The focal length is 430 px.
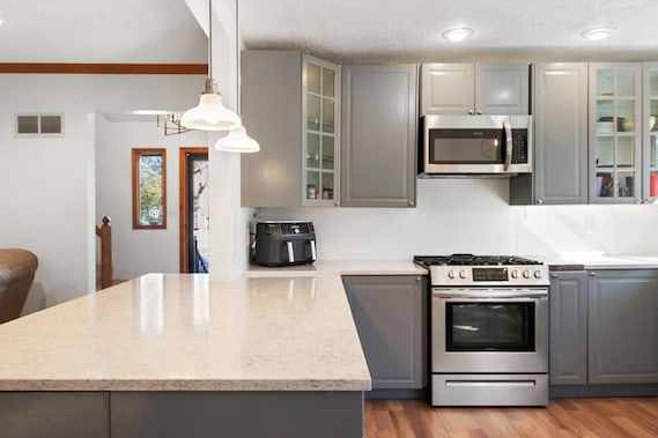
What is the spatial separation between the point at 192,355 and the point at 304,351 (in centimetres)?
28

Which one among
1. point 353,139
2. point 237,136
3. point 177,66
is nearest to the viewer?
point 237,136

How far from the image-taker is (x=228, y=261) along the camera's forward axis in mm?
2352

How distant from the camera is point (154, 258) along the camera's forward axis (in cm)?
586

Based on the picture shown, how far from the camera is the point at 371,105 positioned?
119 inches

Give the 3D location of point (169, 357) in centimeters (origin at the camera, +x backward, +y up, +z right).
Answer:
(-105, -34, -39)

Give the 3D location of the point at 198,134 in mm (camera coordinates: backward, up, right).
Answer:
(-5855, 1150, -1781)

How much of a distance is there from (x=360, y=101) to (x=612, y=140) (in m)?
1.78

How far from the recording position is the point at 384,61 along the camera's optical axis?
3235mm

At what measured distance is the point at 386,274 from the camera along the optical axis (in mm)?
2820

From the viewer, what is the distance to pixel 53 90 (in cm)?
367

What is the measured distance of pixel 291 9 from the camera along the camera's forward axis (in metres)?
2.34

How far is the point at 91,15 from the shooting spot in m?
2.63

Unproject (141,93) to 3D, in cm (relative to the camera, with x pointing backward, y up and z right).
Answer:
(-368, 108, -161)

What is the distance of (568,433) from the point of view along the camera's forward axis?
243 centimetres

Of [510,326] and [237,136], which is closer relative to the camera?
[237,136]

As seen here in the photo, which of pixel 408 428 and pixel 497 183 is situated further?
pixel 497 183

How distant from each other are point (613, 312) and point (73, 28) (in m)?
4.05

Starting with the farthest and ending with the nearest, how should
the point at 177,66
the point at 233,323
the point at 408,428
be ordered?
the point at 177,66 > the point at 408,428 > the point at 233,323

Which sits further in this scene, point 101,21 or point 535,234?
point 535,234

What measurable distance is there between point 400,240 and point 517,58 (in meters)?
1.58

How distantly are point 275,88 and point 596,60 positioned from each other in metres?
2.35

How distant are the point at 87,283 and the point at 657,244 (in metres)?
4.68
